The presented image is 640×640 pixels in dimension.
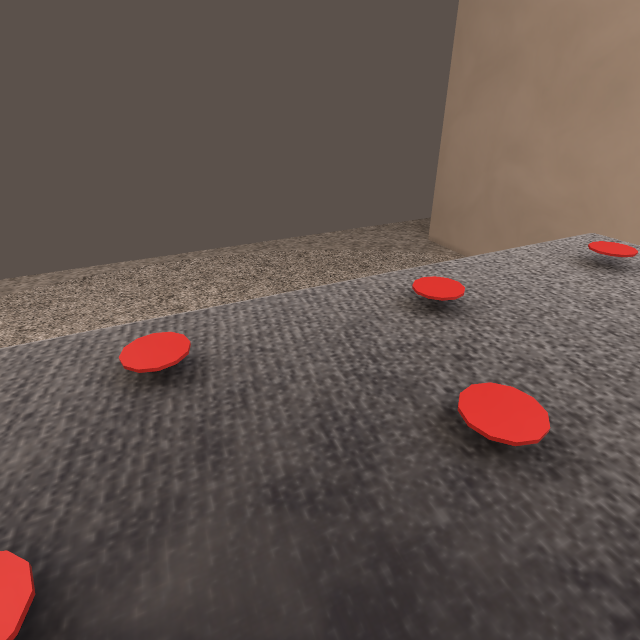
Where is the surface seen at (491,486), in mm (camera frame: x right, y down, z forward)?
(95, 93, 213)

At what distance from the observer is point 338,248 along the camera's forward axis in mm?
2723

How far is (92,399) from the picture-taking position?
0.28 m

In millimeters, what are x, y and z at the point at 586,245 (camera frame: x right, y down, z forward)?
(389, -109, 558)

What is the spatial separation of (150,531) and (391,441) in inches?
5.62

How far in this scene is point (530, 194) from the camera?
6.637 ft

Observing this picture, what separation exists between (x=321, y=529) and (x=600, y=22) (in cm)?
223.5

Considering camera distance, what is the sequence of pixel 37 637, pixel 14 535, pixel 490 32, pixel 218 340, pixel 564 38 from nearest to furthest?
pixel 37 637 < pixel 14 535 < pixel 218 340 < pixel 564 38 < pixel 490 32

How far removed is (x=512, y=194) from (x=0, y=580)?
8.003ft

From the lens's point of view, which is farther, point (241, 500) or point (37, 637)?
point (241, 500)

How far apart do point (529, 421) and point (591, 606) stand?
8.8 cm

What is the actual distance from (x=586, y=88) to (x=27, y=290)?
2991 millimetres

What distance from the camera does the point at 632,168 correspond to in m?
1.58

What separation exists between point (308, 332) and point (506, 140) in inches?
88.25

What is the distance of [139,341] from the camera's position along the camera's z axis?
306 millimetres

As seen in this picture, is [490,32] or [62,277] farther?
[62,277]

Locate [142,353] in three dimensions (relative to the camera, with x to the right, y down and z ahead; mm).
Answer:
(-135, 25, 291)

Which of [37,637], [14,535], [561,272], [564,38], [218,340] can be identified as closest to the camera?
[37,637]

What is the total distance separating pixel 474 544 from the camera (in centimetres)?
18.5

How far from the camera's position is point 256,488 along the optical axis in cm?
21.4

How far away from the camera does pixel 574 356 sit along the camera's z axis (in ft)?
1.05

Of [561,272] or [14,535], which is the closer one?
[14,535]

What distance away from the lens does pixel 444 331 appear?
35.6 cm
